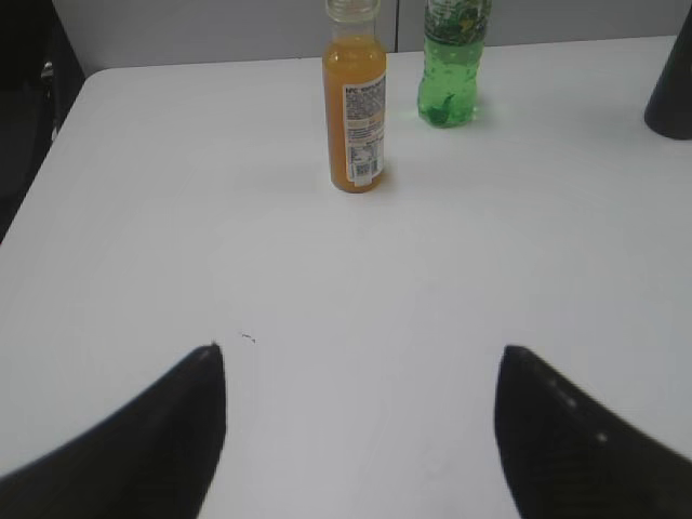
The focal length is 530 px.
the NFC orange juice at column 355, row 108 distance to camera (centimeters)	43.3
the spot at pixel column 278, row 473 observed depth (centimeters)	33.3
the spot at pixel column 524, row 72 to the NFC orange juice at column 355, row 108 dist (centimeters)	31.4
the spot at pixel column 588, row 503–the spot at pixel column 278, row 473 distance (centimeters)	28.8
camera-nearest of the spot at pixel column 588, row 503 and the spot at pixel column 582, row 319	spot at pixel column 588, row 503
